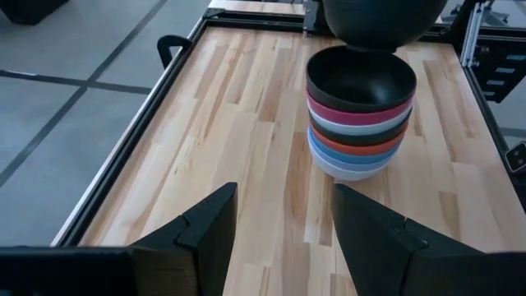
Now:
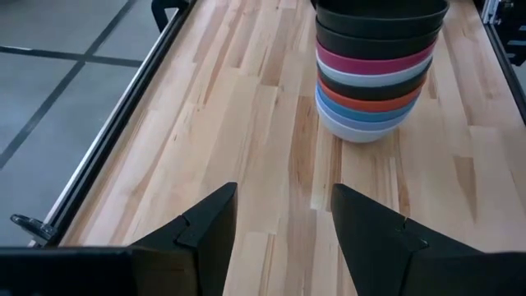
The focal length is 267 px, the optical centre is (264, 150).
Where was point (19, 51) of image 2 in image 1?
[22, 76]
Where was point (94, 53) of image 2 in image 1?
[97, 80]
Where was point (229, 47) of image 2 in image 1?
[229, 84]
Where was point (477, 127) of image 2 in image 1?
[460, 164]
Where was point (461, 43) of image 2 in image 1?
[442, 83]
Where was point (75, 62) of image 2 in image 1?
[77, 87]
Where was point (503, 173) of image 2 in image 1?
[484, 209]
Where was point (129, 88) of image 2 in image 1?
[133, 122]
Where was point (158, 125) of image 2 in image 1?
[160, 158]
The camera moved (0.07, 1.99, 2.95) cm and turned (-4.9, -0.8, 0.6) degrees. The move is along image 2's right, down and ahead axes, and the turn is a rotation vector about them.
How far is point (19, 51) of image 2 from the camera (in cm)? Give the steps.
Match in image 1: (22, 76)
Lens distortion: small
Without the rotation = (22, 76) rotated by (4.9, 0.8, -0.6) degrees = (21, 54)
Disparity in y = 54 - 51 = 3 px, too small to triangulate
Depth ~ 211.8 cm
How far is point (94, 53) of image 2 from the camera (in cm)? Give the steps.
Match in image 1: (97, 80)
Lens distortion: small
Without the rotation = (97, 80) rotated by (4.9, 0.8, -0.6) degrees = (97, 57)
Disparity in y = 57 - 53 = 4 px, too small to triangulate
Depth ~ 205.3 cm
